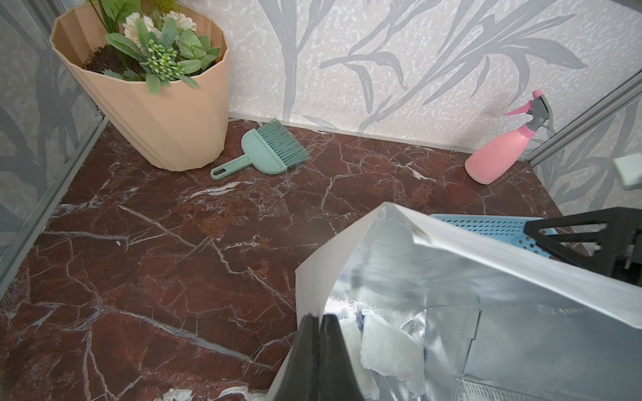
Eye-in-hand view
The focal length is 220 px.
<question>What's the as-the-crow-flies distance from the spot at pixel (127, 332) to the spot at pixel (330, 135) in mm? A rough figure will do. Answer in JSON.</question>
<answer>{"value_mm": 493}</answer>
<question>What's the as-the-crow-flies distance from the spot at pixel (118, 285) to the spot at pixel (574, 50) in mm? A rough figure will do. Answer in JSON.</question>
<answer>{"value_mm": 953}</answer>
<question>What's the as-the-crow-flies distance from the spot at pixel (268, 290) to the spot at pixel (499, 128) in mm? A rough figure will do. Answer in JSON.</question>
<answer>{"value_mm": 751}</answer>
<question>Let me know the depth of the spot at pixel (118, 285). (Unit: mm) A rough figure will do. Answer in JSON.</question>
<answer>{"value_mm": 307}</answer>
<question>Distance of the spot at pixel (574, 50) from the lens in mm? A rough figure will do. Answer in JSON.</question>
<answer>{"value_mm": 493}</answer>
